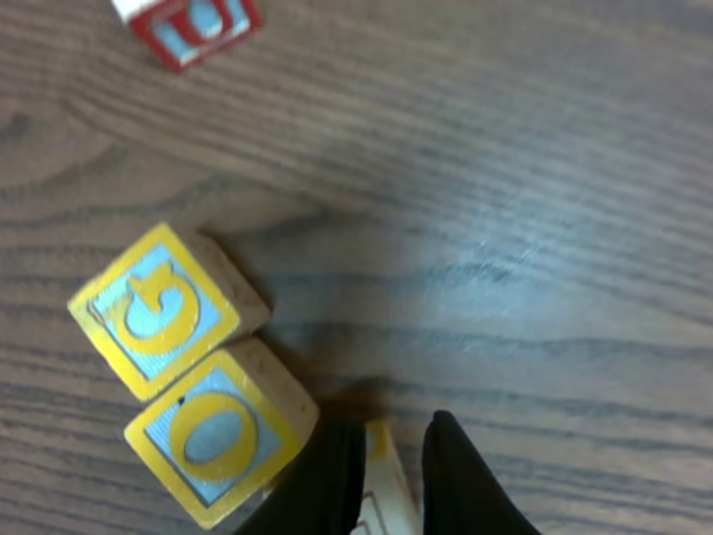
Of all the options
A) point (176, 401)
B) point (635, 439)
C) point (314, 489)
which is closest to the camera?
point (314, 489)

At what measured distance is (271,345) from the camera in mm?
137

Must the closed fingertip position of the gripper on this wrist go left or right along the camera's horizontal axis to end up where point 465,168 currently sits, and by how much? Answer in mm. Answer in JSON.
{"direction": "right", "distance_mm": 28}

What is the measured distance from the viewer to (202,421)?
0.352 ft

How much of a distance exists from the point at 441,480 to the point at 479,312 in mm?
73

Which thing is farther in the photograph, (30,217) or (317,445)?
(30,217)

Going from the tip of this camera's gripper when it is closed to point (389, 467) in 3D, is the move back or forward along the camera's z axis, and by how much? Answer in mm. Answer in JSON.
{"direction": "forward", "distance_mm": 33}

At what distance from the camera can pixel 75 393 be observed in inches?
5.51

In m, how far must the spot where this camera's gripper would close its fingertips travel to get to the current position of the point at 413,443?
0.044

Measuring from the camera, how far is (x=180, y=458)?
0.352ft

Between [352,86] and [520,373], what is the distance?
0.095 metres

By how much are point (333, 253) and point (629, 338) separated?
8.7cm

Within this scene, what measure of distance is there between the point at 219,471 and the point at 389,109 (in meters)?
0.104

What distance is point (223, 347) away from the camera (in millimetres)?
110

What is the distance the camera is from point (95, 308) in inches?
4.34

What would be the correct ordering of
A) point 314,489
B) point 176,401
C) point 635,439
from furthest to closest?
1. point 635,439
2. point 176,401
3. point 314,489

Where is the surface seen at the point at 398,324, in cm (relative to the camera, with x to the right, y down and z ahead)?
(1.2, 1.6, 13.6)

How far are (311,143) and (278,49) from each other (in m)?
0.030

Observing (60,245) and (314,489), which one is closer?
(314,489)

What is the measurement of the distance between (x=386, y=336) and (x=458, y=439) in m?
0.058

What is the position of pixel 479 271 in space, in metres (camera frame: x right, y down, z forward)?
(0.035, 0.001, 0.136)

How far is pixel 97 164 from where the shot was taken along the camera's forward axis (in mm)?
143

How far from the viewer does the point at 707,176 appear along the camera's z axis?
134 mm

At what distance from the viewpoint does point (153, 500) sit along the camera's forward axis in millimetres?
137

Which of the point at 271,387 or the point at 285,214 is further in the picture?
the point at 285,214

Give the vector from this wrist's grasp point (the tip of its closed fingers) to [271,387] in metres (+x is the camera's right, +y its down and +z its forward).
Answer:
(-0.023, -0.006, 0.020)

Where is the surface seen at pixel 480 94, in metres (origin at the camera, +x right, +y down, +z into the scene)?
(0.036, -0.050, 0.138)
